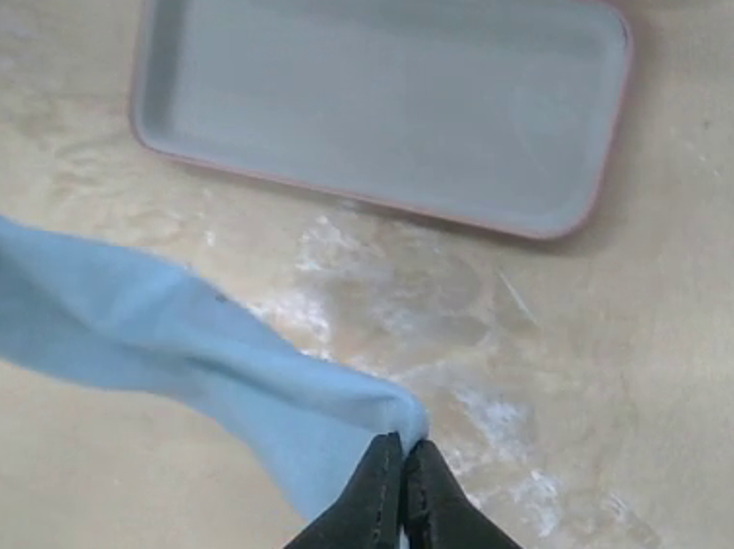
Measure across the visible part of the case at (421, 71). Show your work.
Real span ≈ 16.4 cm
Edge pixels: (136, 71), (628, 71)
Apparent span = 628 - 136 = 492 px
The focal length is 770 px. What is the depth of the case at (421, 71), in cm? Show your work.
Distance = focal length · real span / apparent span = 770 · 16.4 / 492 = 25.7 cm
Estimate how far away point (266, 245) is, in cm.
26.8
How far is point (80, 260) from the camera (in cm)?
15.1
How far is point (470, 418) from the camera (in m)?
0.253
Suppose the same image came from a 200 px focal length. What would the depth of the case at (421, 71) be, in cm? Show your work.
Distance = focal length · real span / apparent span = 200 · 16.4 / 492 = 6.7 cm
